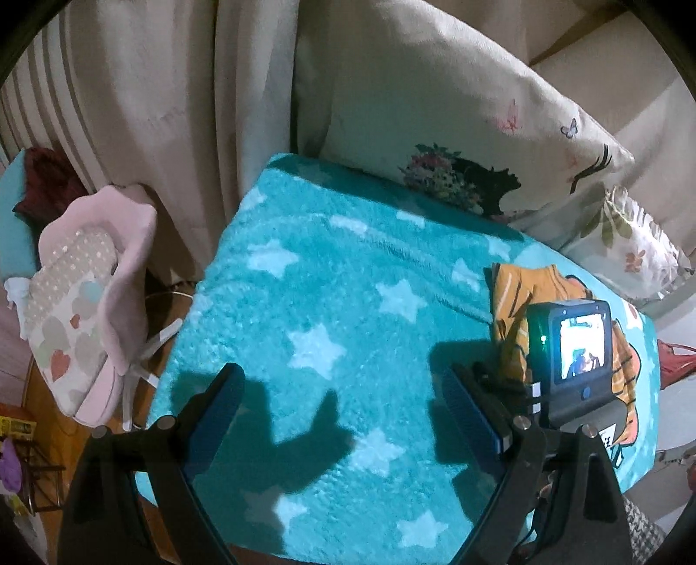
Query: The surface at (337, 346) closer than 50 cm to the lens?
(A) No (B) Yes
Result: B
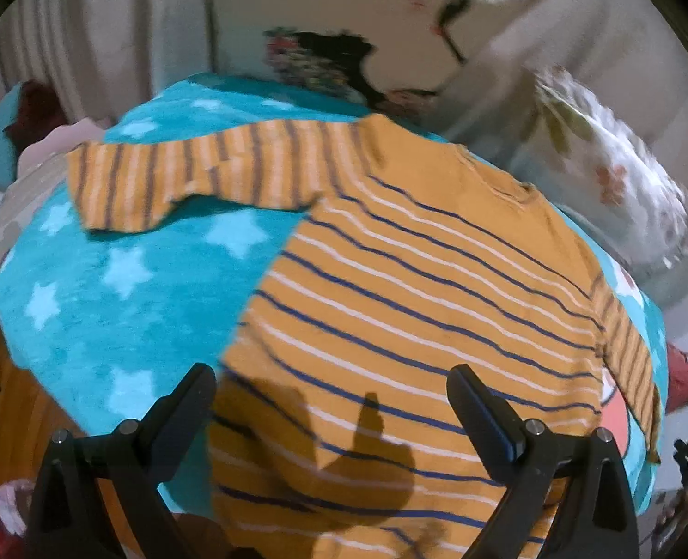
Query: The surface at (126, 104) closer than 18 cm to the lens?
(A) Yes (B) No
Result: B
